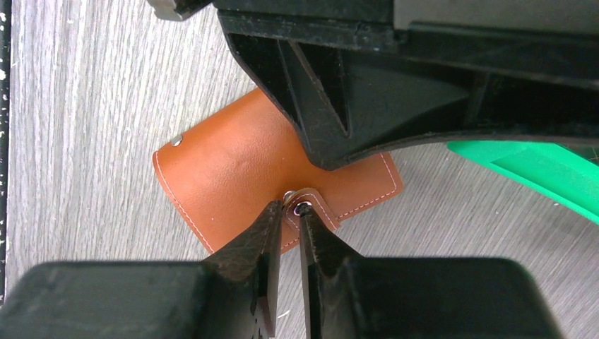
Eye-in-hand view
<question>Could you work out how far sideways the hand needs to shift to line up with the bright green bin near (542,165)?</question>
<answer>11.0 centimeters to the right.</answer>
